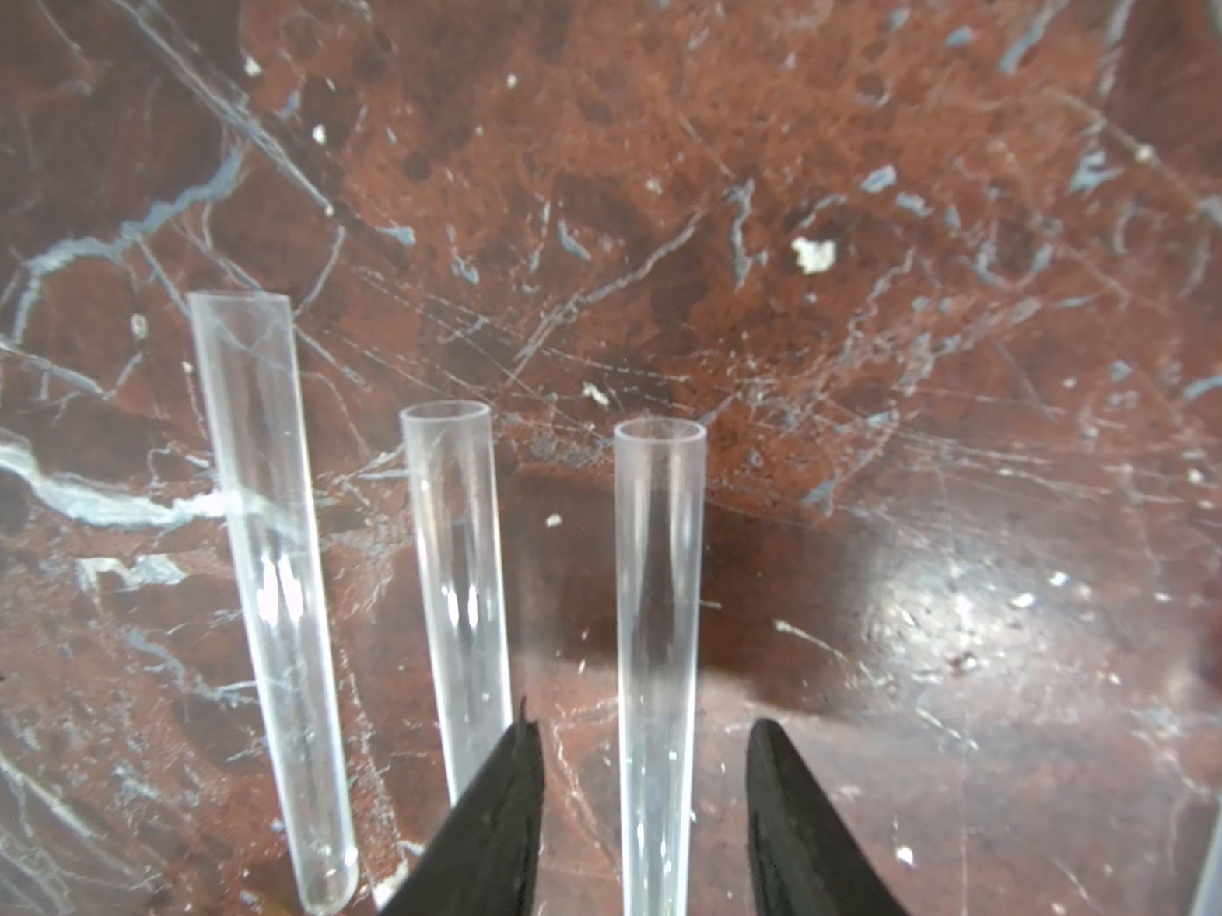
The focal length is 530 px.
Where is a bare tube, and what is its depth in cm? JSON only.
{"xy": [659, 572], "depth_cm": 10.2}
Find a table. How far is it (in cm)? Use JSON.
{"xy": [867, 232], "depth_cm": 7.9}
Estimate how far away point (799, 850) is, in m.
0.07
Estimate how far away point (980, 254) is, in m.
0.08
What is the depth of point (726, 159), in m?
0.08
